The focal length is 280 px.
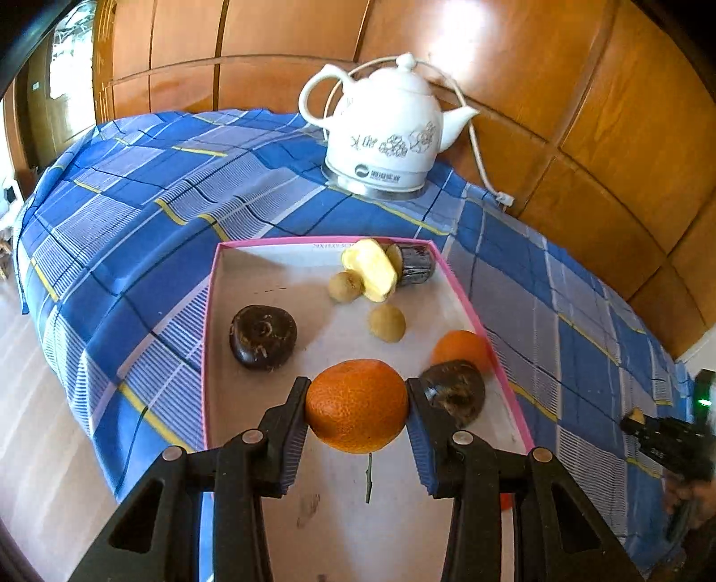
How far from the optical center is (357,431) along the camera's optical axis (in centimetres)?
8.8

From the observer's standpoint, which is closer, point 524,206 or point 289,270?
point 289,270

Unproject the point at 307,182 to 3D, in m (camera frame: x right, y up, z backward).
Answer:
(-0.062, 0.167, -0.324)

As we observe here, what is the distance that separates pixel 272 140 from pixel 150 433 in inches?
16.63

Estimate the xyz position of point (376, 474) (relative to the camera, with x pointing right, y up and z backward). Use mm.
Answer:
(13, -97, -144)

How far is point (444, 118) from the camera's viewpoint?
0.921ft

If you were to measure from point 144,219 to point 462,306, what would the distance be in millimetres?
323

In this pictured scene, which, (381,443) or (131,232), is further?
(131,232)

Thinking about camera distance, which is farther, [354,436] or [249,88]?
[249,88]

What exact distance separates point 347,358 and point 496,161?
1.491 ft

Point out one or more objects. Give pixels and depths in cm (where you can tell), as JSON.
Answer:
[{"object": "dark-skinned chunk", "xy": [417, 263], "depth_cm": 21.8}, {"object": "pink-rimmed white box", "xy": [251, 244], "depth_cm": 20.0}, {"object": "wooden wall panels", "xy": [581, 113]}, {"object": "white ceramic kettle", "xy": [384, 129], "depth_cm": 26.4}]

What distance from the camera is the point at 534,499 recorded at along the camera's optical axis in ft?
0.152

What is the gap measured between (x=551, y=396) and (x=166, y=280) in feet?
1.181

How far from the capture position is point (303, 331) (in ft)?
0.633

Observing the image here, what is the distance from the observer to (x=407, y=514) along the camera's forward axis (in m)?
0.130

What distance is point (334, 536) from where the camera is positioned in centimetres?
11.6

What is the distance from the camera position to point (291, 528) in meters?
0.114

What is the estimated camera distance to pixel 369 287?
210 mm
